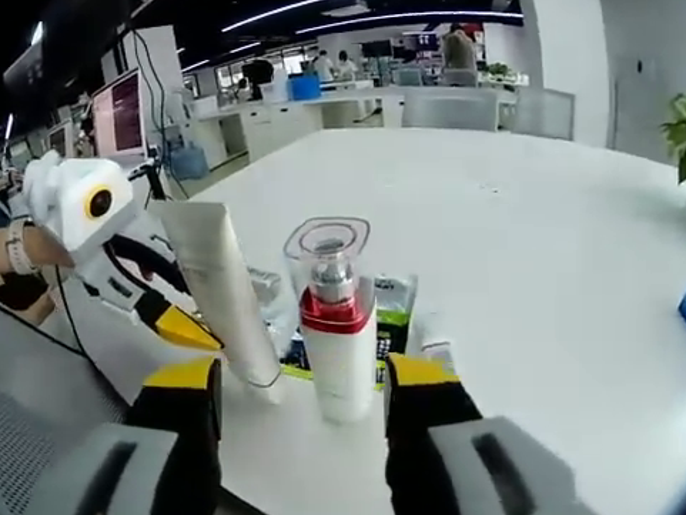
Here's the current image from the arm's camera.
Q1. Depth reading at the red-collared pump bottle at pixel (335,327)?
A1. Around 15.0 centimetres.

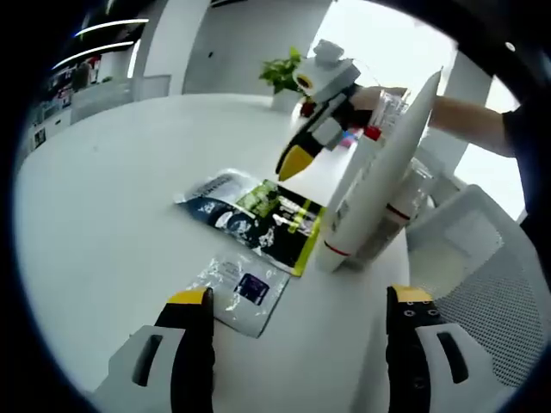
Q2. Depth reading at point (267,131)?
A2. Around 46.2 centimetres.

